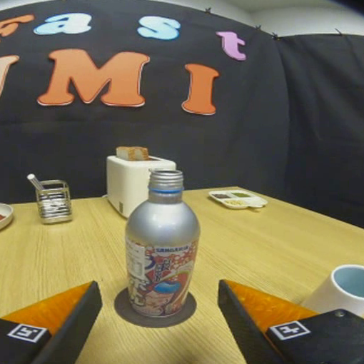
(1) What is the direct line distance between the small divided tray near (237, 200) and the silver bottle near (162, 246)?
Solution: 0.466 metres.
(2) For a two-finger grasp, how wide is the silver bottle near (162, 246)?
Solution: 0.057 metres.
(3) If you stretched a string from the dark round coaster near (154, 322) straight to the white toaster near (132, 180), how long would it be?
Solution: 0.302 metres.
